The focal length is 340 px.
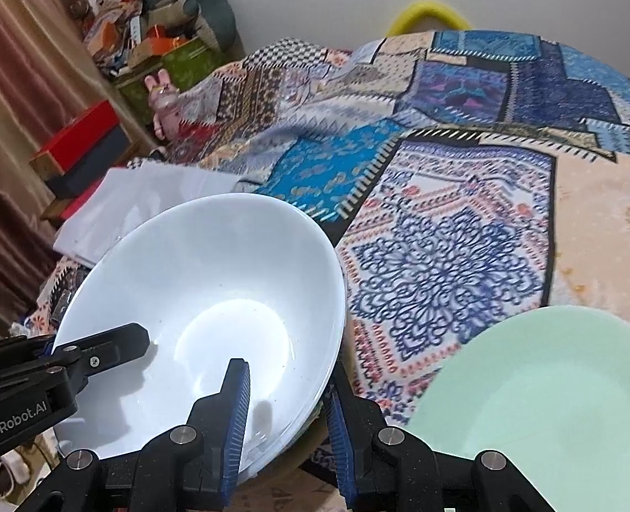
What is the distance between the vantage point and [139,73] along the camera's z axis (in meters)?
1.222

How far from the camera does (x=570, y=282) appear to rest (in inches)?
7.25

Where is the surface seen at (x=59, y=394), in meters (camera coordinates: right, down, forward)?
(-0.090, 0.047, 0.089)

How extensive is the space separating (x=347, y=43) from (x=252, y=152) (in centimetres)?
113.9

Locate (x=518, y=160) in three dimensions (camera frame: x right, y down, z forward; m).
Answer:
(0.194, -0.094, 0.276)

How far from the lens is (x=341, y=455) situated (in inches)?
3.07

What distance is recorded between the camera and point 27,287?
3.884ft

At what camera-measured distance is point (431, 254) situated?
247 millimetres

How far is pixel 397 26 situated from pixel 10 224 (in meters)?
1.873

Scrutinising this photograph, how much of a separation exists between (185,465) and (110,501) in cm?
2.3

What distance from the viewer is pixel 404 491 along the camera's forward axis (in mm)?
57

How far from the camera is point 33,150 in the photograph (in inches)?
43.02

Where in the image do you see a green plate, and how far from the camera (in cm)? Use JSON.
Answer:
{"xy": [563, 420], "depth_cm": 12.8}

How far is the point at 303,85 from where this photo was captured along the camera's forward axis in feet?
2.685

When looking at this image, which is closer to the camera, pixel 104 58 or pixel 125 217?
pixel 125 217

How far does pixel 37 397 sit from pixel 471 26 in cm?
160.6

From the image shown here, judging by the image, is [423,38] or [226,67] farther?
[226,67]

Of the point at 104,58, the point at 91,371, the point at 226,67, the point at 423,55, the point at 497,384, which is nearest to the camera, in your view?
the point at 91,371
